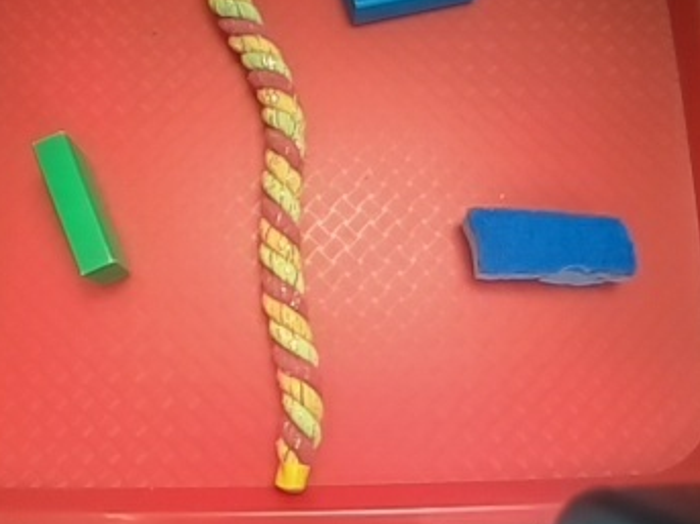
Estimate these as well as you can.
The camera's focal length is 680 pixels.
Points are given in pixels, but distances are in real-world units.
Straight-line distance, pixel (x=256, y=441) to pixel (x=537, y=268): 139 mm.
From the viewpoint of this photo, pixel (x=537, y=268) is 288 mm away.
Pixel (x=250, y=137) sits 300 mm from the camera.
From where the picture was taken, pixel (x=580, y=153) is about 314 mm away.
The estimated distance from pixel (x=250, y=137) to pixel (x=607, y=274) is 165 mm.
